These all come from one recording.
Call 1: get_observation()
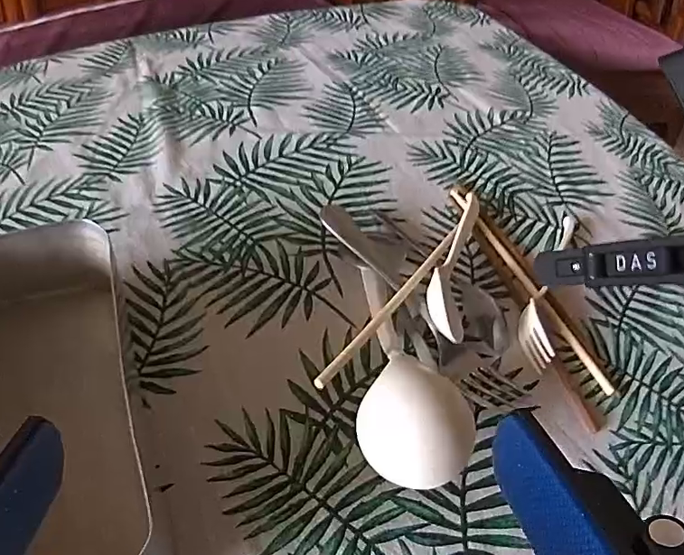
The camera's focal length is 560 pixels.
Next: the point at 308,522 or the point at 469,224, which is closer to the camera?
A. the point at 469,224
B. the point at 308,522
B
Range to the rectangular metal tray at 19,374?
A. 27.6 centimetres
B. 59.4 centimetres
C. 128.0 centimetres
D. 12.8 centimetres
A
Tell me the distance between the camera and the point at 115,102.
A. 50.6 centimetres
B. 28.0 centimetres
A
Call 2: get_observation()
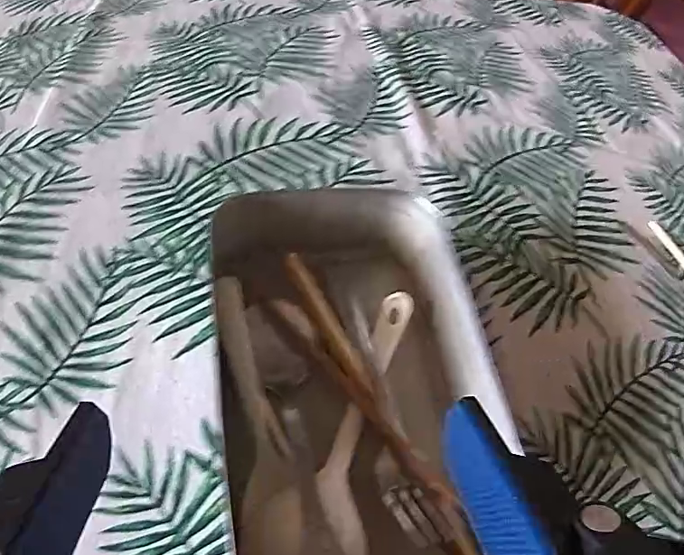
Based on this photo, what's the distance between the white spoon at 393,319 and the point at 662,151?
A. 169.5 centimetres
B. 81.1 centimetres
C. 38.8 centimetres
C
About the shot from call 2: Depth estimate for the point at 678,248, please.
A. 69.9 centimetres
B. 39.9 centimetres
B
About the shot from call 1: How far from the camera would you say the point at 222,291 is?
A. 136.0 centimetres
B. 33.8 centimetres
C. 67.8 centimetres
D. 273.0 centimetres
B
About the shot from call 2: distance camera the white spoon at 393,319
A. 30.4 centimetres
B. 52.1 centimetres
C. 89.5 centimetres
A
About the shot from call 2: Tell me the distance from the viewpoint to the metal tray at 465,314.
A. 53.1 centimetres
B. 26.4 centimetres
B
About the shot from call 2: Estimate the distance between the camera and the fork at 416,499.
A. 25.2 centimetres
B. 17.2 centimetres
A
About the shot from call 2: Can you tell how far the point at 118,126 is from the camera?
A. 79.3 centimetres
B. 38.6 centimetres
B
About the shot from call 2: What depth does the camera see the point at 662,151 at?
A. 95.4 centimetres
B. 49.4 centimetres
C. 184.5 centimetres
B
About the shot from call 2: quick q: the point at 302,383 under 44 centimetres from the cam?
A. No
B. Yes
B
